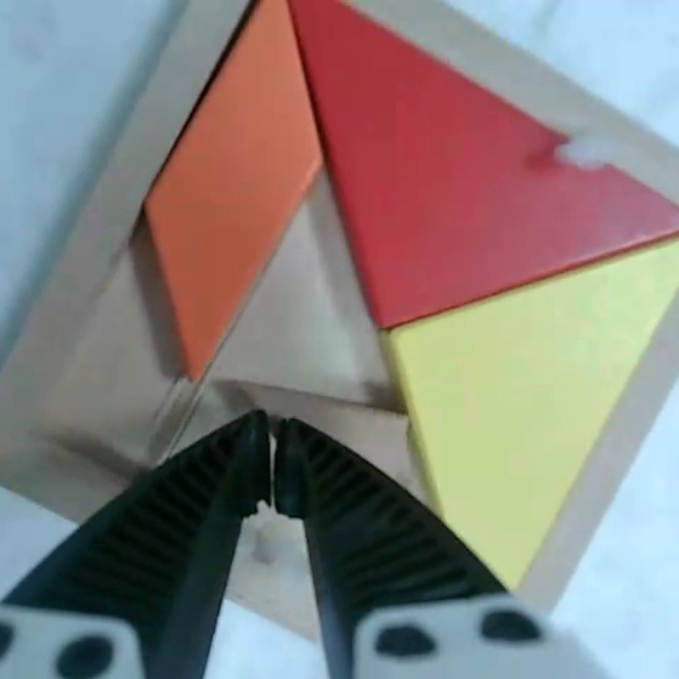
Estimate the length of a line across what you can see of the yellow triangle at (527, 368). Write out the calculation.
True size ~ 4.1 cm
Endpoints: (432, 317), (609, 412)
Size in the image = sqrt((609 - 432)**2 + (412 - 317)**2) = 201 px
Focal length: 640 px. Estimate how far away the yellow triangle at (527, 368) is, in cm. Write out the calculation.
Depth = focal length * true size / size in the image = 640 * 4.1 / 201 = 13.1 cm
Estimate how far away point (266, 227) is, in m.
0.117
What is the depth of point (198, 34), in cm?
11.3
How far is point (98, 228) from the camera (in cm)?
11.6
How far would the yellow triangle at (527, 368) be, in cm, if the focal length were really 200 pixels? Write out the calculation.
Depth = focal length * true size / size in the image = 200 * 4.1 / 201 = 4.1 cm
